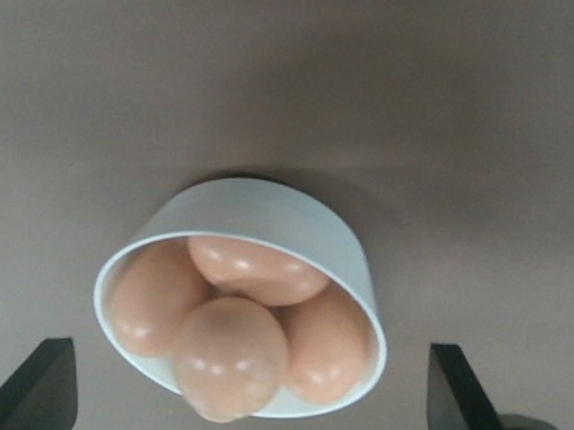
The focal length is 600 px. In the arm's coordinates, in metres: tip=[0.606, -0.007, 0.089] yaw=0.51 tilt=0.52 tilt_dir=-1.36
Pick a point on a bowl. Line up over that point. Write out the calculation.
Bowl: pixel (264, 211)
Going straight down, the gripper lands at: (305, 154)
Error right in the image ≈ -0.011 m
Error up in the image ≈ -0.007 m
Image right, in the arm's axes = (cos(yaw), sin(yaw)) = (cos(0.51), sin(0.51)) = (0.873, 0.488)
Image up, in the arm's axes = (-sin(yaw), cos(yaw)) = (-0.488, 0.873)
Move = error right × image right + error up × image up = -0.011 × (0.873, 0.488) + (-0.007) × (-0.488, 0.873) = (-0.006, -0.011) m
Target = tip + move = (0.606, -0.007) + (-0.006, -0.011) = (0.600, -0.018) m
Distance to move = √((-0.006)² + (-0.011)²) = 0.013 m
Already lined up (within 0.02 m)? 0.013 < 0.02, so yes
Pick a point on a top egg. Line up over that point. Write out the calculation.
Top egg: pixel (228, 356)
Going straight down, the gripper lands at: (305, 154)
Error right in the image ≈ -0.017 m
Error up in the image ≈ -0.038 m
Image right, in the arm's axes = (cos(yaw), sin(yaw)) = (cos(0.51), sin(0.51)) = (0.873, 0.488)
Image up, in the arm's axes = (-sin(yaw), cos(yaw)) = (-0.488, 0.873)
Move = error right × image right + error up × image up = -0.017 × (0.873, 0.488) + (-0.038) × (-0.488, 0.873) = (0.004, -0.041) m
Target = tip + move = (0.606, -0.007) + (0.004, -0.041) = (0.610, -0.048) m
Distance to move = √(0.004² + (-0.041)²) = 0.041 m
Already lined up (within 0.02 m)? 0.041 ≥ 0.02, so no
